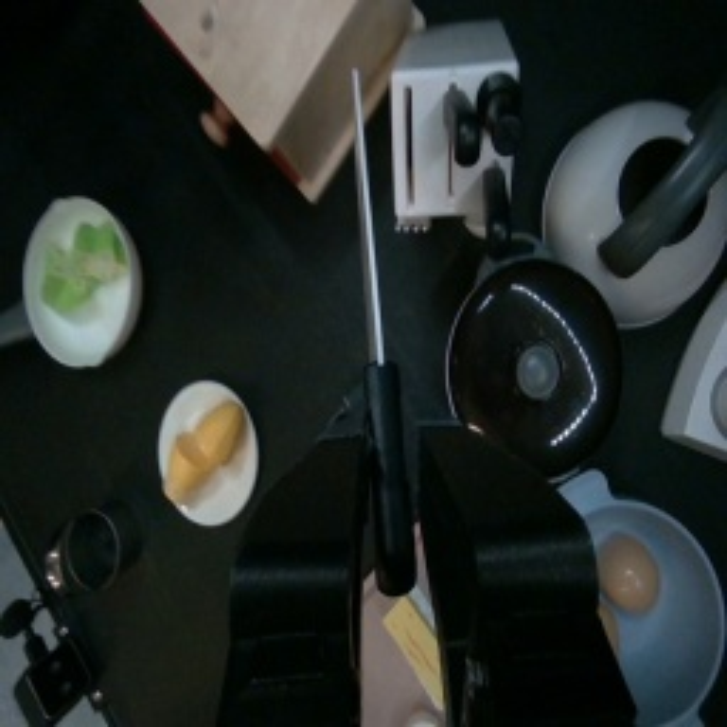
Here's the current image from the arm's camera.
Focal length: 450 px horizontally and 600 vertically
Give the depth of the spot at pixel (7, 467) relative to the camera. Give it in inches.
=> About 18.4 in.
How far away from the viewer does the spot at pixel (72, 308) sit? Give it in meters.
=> About 0.435 m.
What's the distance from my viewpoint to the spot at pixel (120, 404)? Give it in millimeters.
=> About 442 mm.
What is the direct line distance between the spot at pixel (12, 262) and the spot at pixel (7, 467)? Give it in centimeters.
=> About 16.3 cm.
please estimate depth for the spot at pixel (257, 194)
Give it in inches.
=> About 16.5 in.
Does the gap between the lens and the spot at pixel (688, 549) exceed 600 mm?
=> Nope.
